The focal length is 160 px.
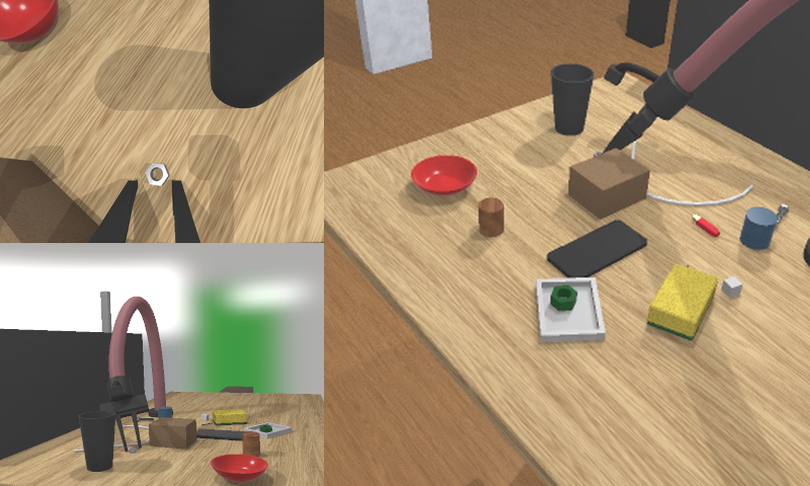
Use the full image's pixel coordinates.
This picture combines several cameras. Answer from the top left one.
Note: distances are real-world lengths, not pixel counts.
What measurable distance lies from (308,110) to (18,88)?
31.0 centimetres

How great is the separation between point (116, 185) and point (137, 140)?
0.139 feet

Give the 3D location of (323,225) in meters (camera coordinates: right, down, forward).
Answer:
(0.104, 0.067, 0.099)

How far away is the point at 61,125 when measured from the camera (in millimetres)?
166

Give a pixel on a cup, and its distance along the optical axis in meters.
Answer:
[265,42], 0.064 meters

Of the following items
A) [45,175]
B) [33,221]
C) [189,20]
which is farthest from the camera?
[189,20]

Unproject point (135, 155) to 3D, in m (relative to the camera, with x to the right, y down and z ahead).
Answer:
(-0.024, 0.031, 0.139)

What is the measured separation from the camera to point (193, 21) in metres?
0.180

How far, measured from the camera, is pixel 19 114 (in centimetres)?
18.4

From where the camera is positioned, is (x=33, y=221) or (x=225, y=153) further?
(x=225, y=153)

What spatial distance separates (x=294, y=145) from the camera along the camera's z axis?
118 mm

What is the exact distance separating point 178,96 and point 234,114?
5.4 centimetres

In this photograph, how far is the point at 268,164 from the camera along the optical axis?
11.7 centimetres

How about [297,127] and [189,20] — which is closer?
[297,127]

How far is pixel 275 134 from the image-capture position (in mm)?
123

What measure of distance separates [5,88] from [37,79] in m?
0.046

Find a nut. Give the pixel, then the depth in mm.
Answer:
(150, 174), 125 mm

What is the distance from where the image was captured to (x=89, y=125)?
0.525 ft

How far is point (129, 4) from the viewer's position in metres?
0.212

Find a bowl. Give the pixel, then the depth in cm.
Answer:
(24, 16), 24.1 cm
